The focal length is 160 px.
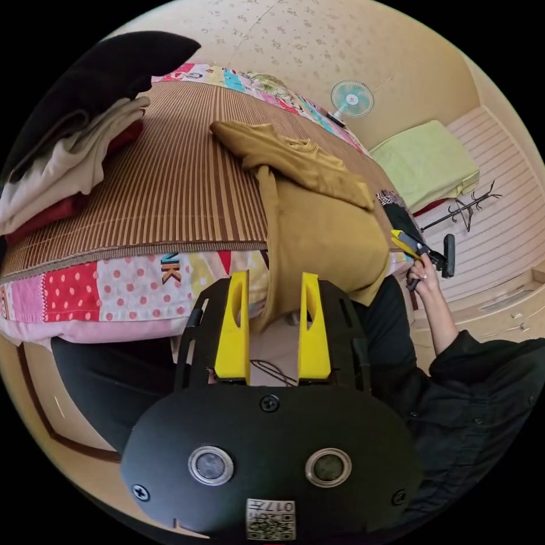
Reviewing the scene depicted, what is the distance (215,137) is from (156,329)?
0.386 metres

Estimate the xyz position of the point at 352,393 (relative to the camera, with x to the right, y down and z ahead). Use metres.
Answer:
(0.029, 0.044, 0.046)

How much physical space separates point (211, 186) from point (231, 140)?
0.382 ft

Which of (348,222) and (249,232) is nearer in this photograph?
(249,232)

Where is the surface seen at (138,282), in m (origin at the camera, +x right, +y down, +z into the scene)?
(-0.149, 0.010, 0.147)

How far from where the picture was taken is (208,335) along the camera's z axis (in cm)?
7.5

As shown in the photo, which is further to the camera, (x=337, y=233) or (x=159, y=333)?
(x=337, y=233)

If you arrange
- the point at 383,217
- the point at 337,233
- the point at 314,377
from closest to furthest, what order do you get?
1. the point at 314,377
2. the point at 337,233
3. the point at 383,217

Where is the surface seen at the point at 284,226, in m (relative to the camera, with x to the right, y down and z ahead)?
(0.019, -0.074, 0.262)

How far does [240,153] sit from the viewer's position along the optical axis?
0.819ft

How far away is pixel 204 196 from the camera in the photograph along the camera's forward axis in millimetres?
214

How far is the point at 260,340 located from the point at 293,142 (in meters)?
0.874

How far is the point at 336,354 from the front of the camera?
0.066 meters

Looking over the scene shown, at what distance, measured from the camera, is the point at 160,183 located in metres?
0.186

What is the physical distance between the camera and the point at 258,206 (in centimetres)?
25.7

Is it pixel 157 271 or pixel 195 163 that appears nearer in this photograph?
pixel 157 271

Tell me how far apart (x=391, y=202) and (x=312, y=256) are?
79.2 cm

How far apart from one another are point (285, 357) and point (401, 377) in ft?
2.195

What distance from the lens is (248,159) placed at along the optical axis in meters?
0.248

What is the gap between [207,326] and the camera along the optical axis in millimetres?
79

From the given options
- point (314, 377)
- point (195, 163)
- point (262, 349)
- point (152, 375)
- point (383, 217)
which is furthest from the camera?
point (262, 349)

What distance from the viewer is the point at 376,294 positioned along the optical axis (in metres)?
0.439

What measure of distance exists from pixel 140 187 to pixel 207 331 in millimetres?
234
